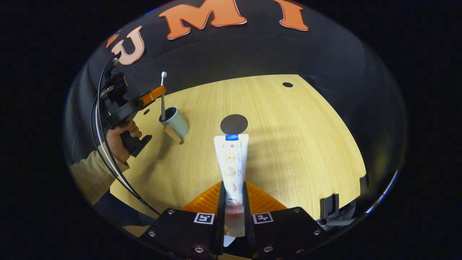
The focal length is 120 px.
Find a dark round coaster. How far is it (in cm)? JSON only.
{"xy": [233, 125], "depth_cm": 36.5}
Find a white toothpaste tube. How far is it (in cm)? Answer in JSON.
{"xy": [231, 144], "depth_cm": 11.1}
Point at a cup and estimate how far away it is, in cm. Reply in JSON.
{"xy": [175, 120], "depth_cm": 31.2}
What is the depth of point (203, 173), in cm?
27.3
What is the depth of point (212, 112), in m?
0.429
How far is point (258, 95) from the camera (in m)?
0.459
